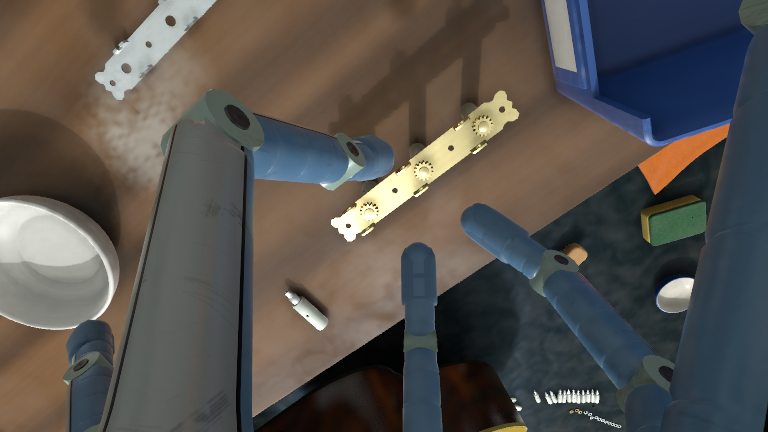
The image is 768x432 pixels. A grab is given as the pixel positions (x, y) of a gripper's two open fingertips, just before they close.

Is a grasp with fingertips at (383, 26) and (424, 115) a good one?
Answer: No

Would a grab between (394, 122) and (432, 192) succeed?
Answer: Yes

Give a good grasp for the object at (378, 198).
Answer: [[393, 129], [436, 183]]

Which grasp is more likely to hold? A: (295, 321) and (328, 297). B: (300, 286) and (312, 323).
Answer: A

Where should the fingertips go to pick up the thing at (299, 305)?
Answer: [[290, 317], [323, 292]]

